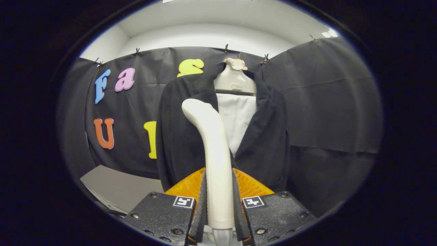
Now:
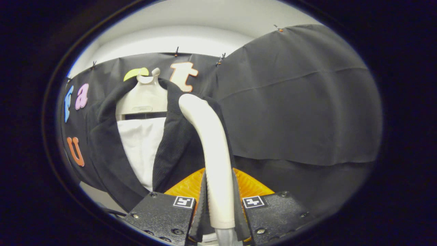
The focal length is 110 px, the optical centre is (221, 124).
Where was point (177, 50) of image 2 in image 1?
[226, 47]
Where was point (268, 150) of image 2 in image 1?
[308, 138]
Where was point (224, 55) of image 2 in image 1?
[267, 56]
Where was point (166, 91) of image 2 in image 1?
[251, 78]
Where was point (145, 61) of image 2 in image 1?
[199, 53]
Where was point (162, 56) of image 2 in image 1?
[214, 50]
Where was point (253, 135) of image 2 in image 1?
[297, 125]
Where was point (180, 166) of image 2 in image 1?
[264, 134]
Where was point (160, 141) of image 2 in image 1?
[253, 113]
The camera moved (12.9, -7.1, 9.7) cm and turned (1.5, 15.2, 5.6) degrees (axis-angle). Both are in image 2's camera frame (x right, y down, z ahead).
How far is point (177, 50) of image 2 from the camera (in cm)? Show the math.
In image 1: (226, 47)
Lens distortion: too large to triangulate
Depth by eye ≈ 62.1 cm
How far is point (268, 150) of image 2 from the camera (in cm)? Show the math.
In image 1: (308, 138)
Lens distortion: too large to triangulate
Depth by eye ≈ 44.8 cm
